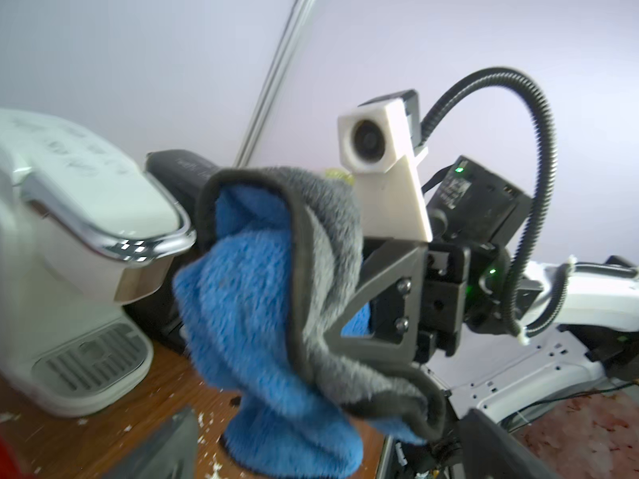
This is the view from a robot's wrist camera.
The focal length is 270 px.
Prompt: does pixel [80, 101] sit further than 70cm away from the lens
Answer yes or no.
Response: no

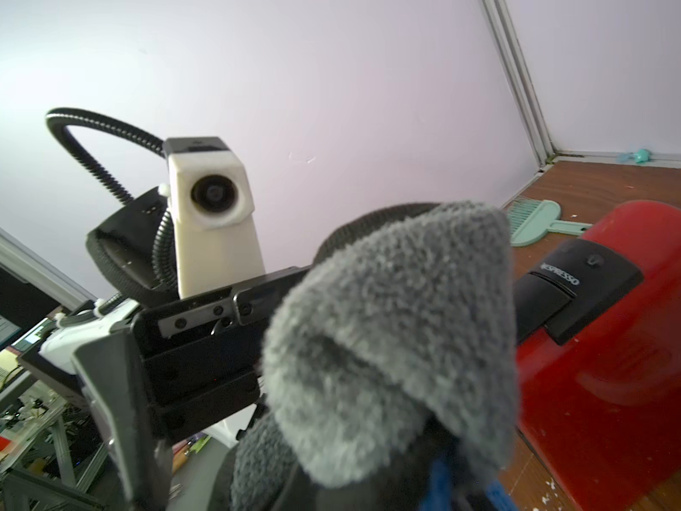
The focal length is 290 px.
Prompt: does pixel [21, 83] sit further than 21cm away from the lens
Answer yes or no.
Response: yes

